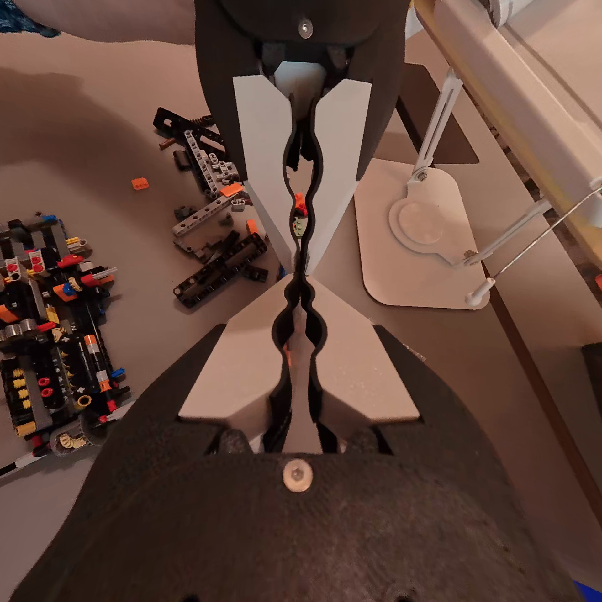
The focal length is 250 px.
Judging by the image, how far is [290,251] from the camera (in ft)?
0.47

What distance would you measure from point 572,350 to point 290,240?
15.66 inches

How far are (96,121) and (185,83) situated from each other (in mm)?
133

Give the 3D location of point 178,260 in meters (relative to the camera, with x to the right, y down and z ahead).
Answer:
(-0.126, -0.042, 0.261)

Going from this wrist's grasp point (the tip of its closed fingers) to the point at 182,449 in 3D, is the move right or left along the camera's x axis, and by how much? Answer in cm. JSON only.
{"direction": "left", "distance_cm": 2.7}

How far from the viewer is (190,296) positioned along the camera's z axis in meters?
0.24

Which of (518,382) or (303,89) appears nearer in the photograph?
(303,89)

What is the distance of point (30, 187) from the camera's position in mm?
259

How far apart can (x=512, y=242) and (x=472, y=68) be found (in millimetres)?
267

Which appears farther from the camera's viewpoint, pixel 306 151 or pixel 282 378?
pixel 306 151

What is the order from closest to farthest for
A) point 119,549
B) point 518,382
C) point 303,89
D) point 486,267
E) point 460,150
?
point 119,549 < point 303,89 < point 518,382 < point 486,267 < point 460,150

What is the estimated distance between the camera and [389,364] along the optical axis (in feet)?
0.26

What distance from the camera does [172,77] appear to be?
13.92 inches

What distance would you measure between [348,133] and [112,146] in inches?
12.35

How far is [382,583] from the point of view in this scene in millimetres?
38

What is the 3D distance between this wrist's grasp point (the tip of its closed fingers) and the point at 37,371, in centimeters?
19.6

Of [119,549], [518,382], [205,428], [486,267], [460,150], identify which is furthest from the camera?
[460,150]

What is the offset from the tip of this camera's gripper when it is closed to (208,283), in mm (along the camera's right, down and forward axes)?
(-92, -2, 99)

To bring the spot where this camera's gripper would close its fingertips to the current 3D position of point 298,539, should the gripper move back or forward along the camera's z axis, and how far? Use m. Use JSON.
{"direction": "back", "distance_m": 0.111}

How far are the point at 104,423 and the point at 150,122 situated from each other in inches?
13.57

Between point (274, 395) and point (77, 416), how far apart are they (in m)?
0.20

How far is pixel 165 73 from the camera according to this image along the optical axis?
0.35m

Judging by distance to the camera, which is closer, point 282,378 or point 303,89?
point 282,378

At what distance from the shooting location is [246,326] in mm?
93

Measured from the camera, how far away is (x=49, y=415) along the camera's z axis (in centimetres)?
17.6

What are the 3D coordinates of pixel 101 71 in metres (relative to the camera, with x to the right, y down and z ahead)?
(-0.262, -0.302, 0.333)

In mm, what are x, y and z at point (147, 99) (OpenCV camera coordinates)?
(-201, -264, 331)
